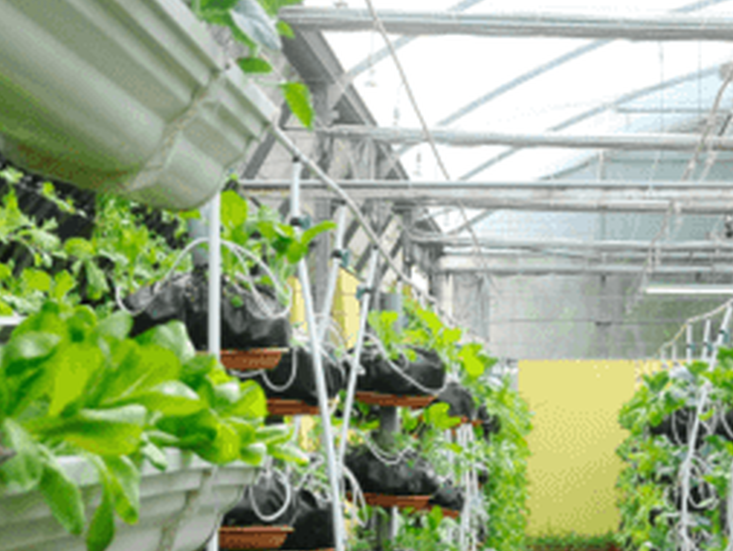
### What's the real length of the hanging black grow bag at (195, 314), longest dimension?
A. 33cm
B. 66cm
A. 33cm

